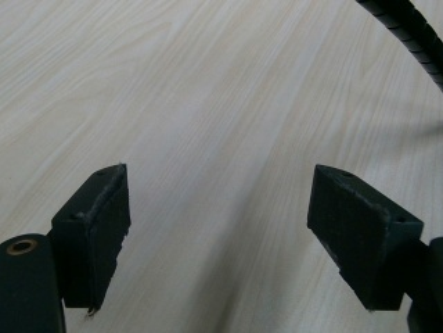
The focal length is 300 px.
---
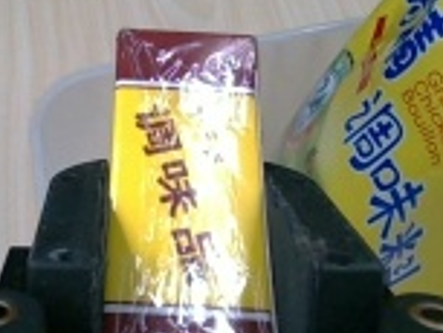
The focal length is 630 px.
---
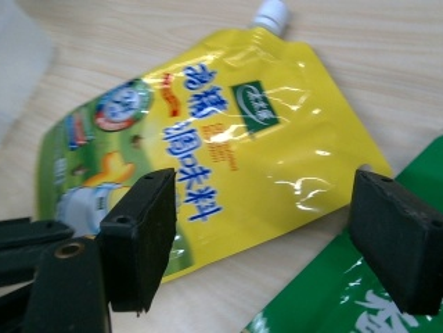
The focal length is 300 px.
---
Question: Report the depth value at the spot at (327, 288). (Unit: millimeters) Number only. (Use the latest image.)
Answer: 133

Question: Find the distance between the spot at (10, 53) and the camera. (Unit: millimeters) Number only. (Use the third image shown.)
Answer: 244

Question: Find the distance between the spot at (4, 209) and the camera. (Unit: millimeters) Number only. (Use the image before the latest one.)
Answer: 293

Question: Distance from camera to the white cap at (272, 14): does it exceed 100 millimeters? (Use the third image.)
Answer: Yes.

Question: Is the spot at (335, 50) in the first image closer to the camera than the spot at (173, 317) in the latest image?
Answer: No.

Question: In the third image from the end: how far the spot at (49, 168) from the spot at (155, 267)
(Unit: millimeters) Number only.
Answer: 93

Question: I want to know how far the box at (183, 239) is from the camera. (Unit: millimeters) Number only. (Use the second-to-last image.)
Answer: 85

